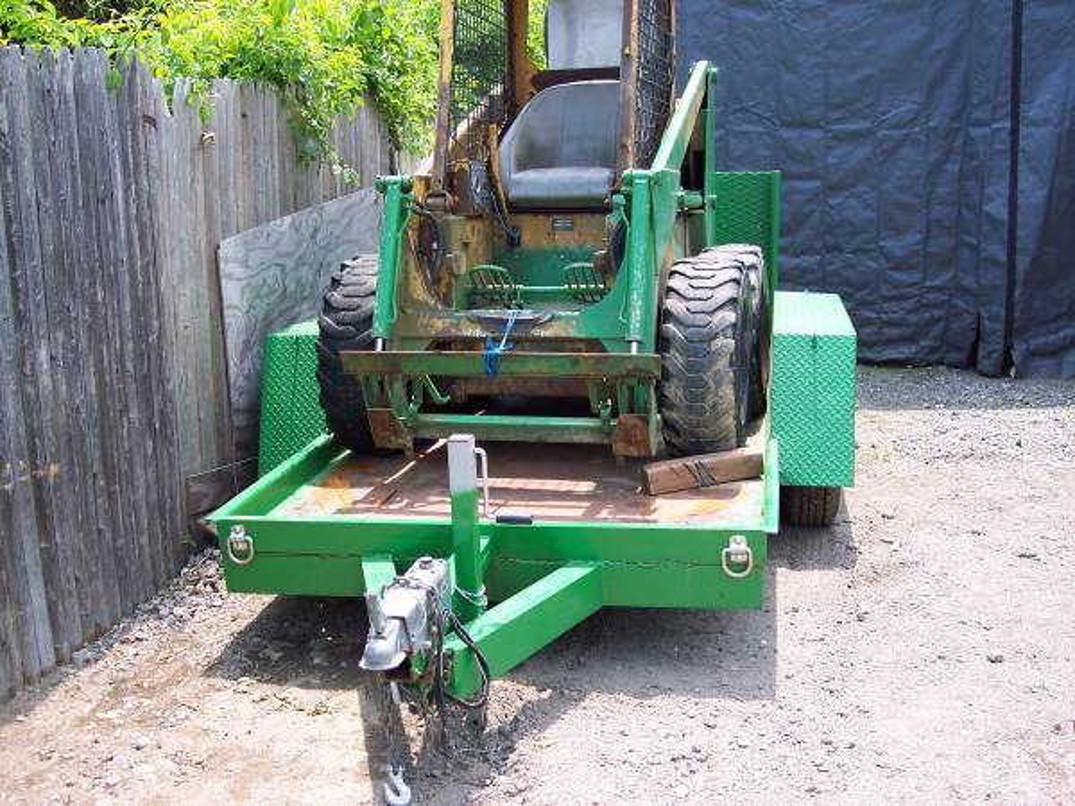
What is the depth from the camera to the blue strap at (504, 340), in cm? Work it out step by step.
Edge pixels: (519, 310), (486, 370)
Actual size across the line of sight ≈ 29.1 cm
Size in pixels = sqrt((519 - 486)^2 + (370 - 310)^2) = 68 px
Focal length ≈ 1210 px
Depth = focal length * actual size / size in pixels = 1210 * 29.1 / 68 = 517.8 cm
